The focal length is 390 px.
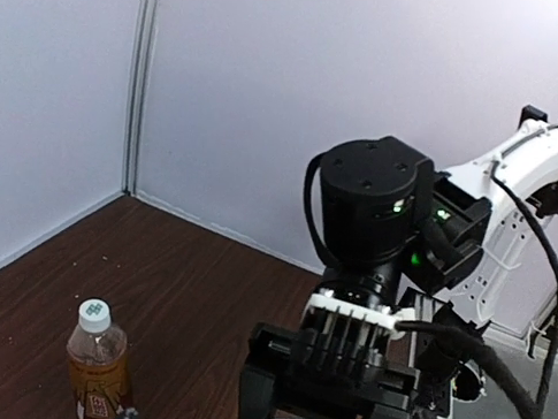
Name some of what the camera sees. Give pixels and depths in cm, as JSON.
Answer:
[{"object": "amber bottle", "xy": [99, 372], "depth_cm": 32.5}]

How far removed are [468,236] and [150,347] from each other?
45.1 cm

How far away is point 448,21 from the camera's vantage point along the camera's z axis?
22.55 inches

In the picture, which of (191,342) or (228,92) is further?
(228,92)

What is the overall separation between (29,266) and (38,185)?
15.5cm

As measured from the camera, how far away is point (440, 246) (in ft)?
0.837

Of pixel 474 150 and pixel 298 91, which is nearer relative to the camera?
pixel 474 150

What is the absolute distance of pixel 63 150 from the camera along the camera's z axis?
2.217ft

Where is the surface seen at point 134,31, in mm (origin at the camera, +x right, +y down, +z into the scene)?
(-309, -387, 739)

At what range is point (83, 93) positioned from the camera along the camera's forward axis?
2.205 ft

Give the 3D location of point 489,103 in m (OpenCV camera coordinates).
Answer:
(0.369, -0.191, 0.597)

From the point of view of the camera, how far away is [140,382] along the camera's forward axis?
0.459 metres

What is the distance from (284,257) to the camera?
2.727 feet

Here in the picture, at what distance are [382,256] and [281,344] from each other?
80mm

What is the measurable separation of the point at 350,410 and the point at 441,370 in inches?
17.96

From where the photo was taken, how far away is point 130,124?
33.18 inches

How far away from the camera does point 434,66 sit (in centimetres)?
61.1

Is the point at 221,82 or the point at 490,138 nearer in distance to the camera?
the point at 490,138
